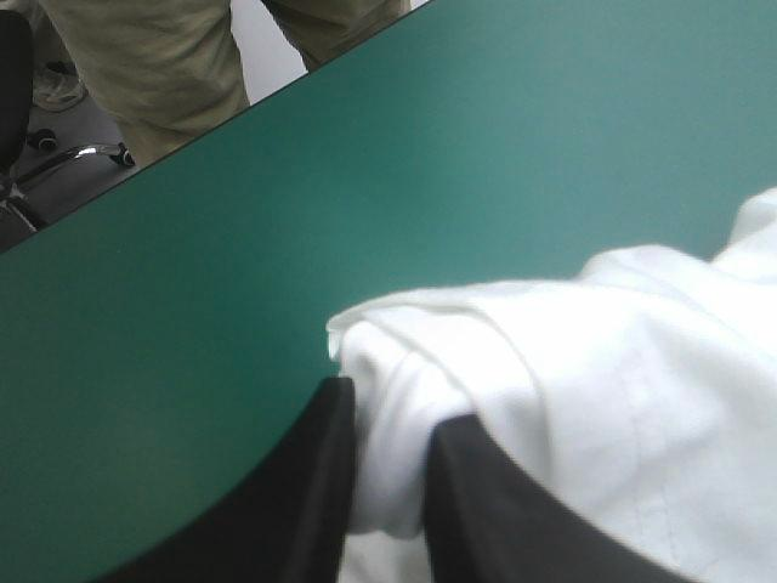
to reach the T-shirt at 510,363 do the jaws go right? (yes/no) yes
